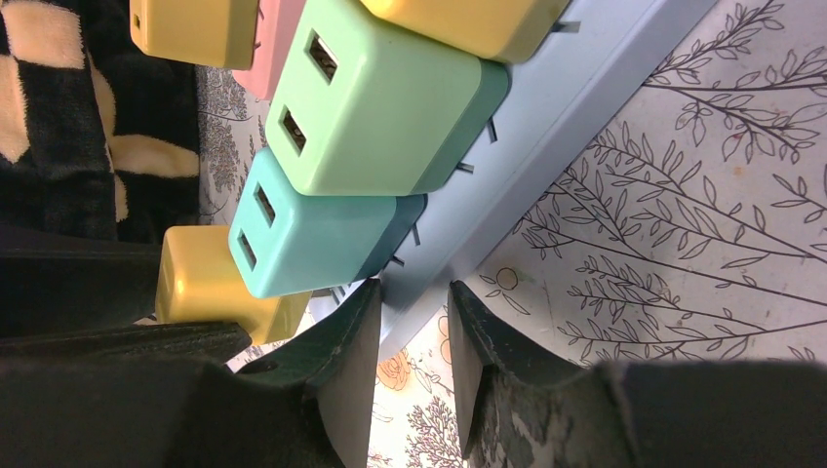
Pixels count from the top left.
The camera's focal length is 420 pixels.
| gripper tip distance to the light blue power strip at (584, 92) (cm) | 8.5 |
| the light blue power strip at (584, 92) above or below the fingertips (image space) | above |
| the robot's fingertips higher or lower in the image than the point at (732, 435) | higher |
